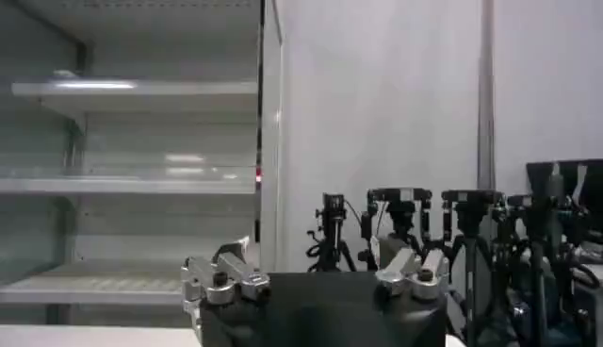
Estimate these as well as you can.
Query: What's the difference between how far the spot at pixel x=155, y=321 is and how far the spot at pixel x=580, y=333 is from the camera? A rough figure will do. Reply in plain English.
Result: 1 ft, approximately.
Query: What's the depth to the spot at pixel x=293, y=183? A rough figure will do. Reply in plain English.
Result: It's about 5 ft away.
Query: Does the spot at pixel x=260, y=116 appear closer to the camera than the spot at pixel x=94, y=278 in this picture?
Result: yes
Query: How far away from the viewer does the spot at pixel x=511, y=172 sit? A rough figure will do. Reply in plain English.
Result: It's 5 ft away.
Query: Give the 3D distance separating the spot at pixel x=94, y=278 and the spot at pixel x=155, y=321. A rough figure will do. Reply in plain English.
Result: I get 1 ft.
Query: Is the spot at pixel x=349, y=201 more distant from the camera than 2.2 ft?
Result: yes
